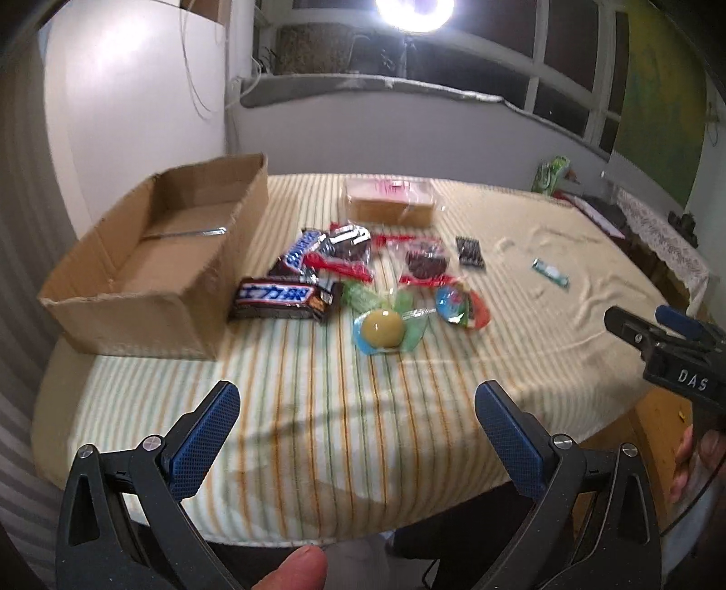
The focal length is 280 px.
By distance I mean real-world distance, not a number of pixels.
What's the distance between the point at 412,425 and the point at 453,173? Roughly is fine. Use a full sentence.
The distance from the point at 412,425 to the point at 453,173 is 0.90 metres.
Hey, which is nearer the camera, the point at 244,128 or the point at 453,173? Use a full sentence.
Of the point at 244,128 and the point at 453,173, nearest the camera position is the point at 244,128.
I want to know how far the point at 249,127 is from the camera. Roughly is fine. Use a full sentence.
The point at 249,127 lies at roughly 0.65 metres from the camera.
What is the depth value of the point at 530,243? Roughly is fine. Use a full sentence.
The point at 530,243 appears at a camera distance of 0.31 metres.
What's the depth of the point at 532,257 in this frame? Roughly is fine. Use a full sentence.
The distance from the camera to the point at 532,257 is 0.28 metres.
Give an estimate of the distance between the point at 532,257 and the point at 530,243. Roughly is fine. Use a full sentence.
The real-world distance between the point at 532,257 and the point at 530,243 is approximately 0.04 metres.
